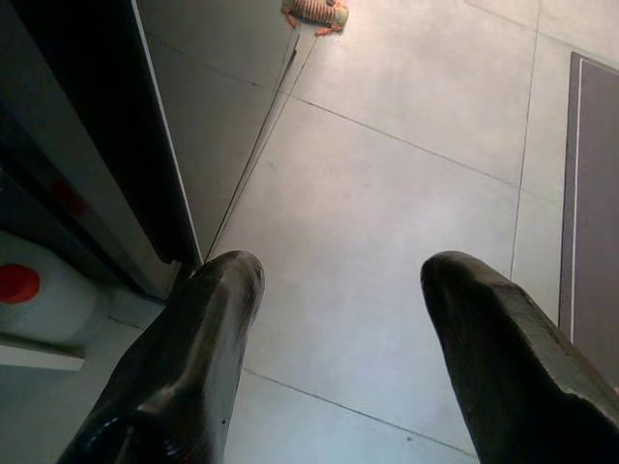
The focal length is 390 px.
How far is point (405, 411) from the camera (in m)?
0.722
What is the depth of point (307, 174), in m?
0.880
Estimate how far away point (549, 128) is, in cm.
106.1
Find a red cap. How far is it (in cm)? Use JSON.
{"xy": [34, 291], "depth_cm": 46.6}
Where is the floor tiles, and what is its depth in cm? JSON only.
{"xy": [387, 214], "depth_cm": 87.9}
